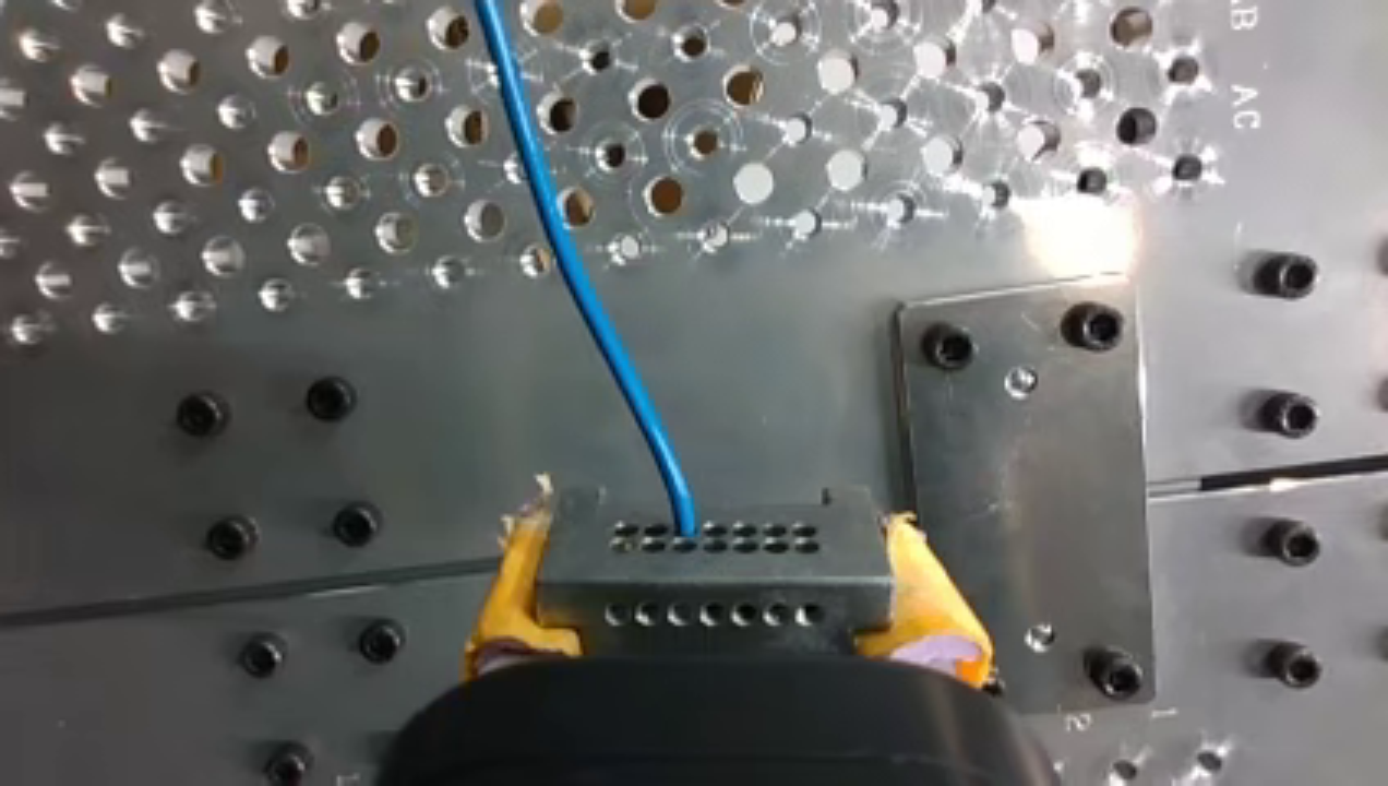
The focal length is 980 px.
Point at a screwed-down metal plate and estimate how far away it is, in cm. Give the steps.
Pixel: (1019, 401)
Opposite edges: (1015, 294), (1036, 713)
Size in pixels = √((1036 − 1015)² + (713 − 294)²) = 420 px
Actual size ≈ 9.8 cm
Depth = focal length × actual size ÷ size in pixels = 980 × 9.8 ÷ 420 = 22.9 cm
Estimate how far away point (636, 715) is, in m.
0.077
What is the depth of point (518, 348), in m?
0.224
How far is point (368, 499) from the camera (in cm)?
23.3
